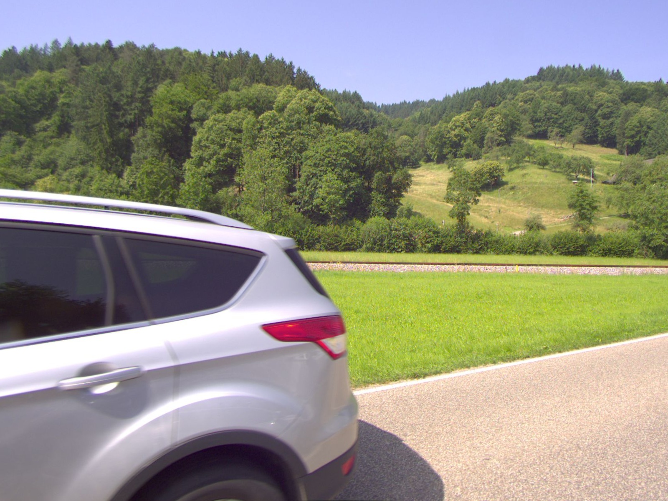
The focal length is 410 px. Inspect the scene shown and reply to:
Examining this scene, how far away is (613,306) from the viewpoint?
48.5 feet

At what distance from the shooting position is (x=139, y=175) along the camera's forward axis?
210 feet

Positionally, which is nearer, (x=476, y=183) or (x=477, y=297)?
(x=477, y=297)

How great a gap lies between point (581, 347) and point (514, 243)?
68324mm

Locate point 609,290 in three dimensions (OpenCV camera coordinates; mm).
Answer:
(13180, 1821, 19198)

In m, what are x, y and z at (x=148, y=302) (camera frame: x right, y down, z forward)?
(-1.04, 0.28, 2.33)

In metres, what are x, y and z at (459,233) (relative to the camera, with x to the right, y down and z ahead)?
(21.86, -2.85, 71.28)

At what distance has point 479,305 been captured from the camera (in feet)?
46.9

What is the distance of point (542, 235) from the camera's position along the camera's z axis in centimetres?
6830

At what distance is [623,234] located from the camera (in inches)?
2620

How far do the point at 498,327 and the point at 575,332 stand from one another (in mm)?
1948

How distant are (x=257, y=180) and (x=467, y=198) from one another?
34766 mm

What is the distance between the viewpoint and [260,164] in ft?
213

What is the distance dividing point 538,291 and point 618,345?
12.0 m

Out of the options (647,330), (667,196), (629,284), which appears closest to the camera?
(647,330)

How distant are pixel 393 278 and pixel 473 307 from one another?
12.7m

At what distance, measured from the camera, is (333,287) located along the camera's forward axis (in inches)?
80.3

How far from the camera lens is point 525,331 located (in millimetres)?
9053

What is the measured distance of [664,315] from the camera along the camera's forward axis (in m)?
11.4

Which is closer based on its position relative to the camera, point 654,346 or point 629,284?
point 654,346

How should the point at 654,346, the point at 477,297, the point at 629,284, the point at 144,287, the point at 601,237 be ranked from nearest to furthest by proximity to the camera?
the point at 144,287
the point at 654,346
the point at 477,297
the point at 629,284
the point at 601,237

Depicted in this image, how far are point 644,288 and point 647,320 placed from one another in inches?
541

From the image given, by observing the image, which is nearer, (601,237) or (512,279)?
(512,279)
